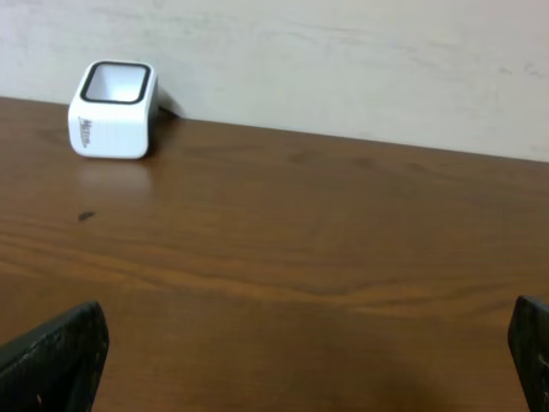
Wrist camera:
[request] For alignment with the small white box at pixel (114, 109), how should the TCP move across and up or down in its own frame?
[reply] 0.216 m left, then 0.036 m down
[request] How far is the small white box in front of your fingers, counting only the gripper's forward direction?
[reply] about 0.379 m
